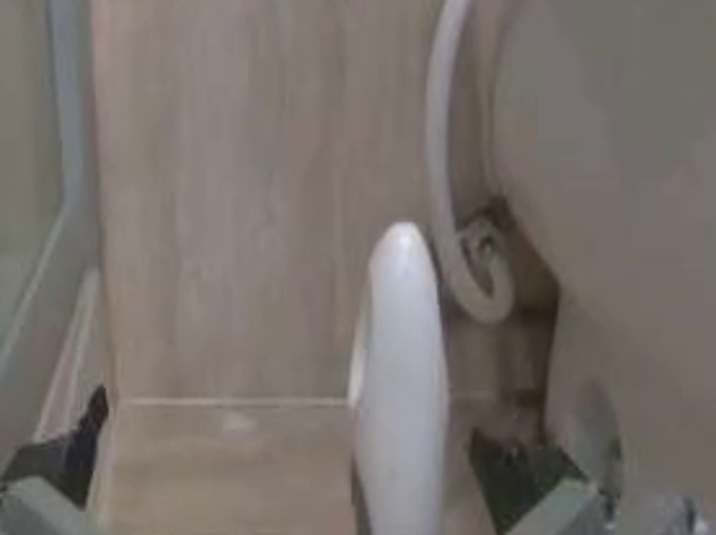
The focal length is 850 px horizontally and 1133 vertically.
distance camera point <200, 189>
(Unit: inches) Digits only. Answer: 31.2
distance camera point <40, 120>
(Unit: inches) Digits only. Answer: 26.9
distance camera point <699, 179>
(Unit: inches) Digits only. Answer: 17.8
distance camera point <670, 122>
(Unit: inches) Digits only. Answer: 18.5
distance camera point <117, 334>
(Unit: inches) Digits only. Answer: 31.8
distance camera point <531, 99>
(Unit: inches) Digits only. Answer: 24.0
